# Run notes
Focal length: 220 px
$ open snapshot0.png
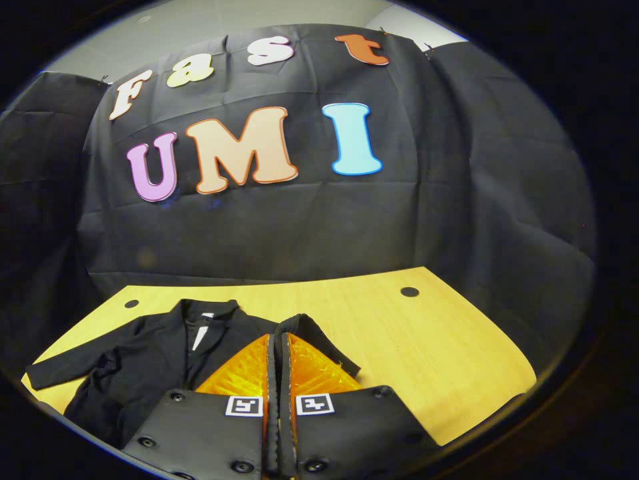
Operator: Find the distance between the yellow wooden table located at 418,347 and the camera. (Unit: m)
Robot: 0.354m
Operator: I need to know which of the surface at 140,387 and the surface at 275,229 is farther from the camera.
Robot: the surface at 275,229
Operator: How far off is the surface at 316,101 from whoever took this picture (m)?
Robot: 0.629m
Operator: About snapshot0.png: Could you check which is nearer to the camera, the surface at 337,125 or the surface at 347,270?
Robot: the surface at 337,125
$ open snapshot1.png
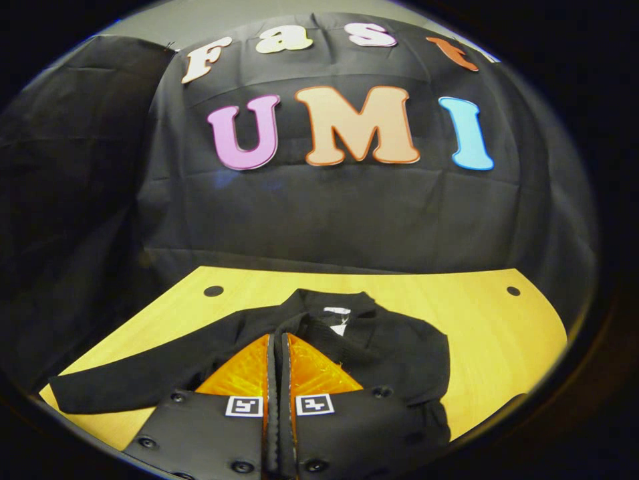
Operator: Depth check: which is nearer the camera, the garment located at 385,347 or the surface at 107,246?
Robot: the garment located at 385,347
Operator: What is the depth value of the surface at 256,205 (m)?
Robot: 0.762m
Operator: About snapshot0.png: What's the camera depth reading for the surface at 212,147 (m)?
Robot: 0.658m
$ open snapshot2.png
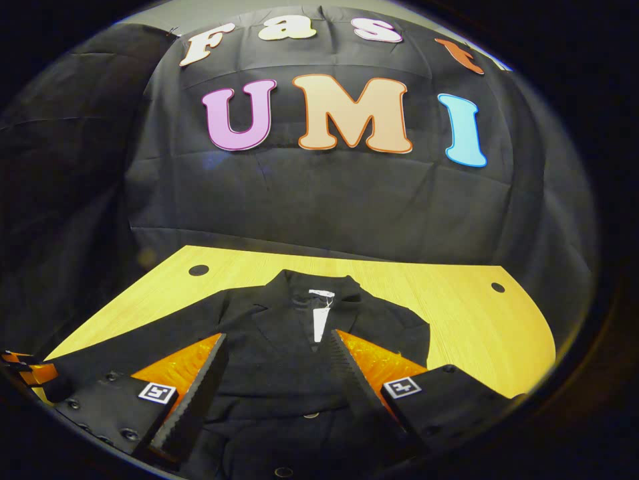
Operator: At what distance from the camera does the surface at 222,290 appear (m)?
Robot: 0.400m
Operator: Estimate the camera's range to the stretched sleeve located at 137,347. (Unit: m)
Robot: 0.211m
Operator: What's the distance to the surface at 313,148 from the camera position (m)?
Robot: 0.659m
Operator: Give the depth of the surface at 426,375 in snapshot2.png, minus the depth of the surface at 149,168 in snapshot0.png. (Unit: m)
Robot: -0.576m
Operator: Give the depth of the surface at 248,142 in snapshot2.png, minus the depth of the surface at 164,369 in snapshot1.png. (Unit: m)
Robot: 0.461m
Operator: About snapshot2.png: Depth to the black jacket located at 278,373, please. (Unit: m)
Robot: 0.231m
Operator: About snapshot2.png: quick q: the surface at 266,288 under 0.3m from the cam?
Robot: no
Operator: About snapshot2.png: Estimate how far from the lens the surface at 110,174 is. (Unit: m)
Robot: 0.567m
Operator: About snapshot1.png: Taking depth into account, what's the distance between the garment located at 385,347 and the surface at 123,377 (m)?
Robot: 0.424m
